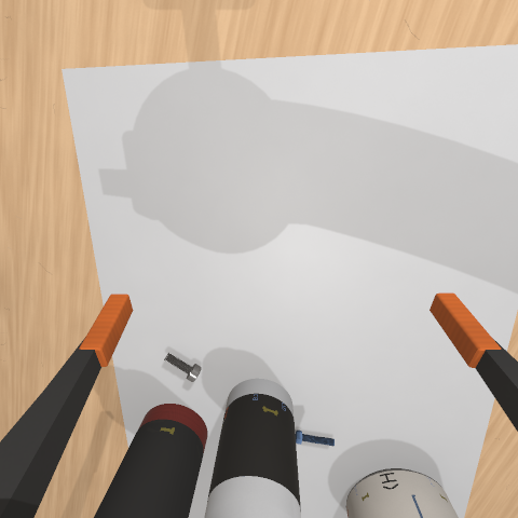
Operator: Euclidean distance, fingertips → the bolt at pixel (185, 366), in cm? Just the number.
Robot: 12.7
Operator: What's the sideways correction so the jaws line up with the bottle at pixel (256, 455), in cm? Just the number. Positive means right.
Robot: -0.7
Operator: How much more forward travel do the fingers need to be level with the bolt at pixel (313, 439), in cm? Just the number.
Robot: 3.3
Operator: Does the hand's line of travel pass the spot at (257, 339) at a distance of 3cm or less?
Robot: no
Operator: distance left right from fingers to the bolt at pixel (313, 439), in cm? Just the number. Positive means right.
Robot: +3.5
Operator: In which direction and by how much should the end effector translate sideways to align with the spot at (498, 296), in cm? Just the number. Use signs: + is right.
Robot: +13.7
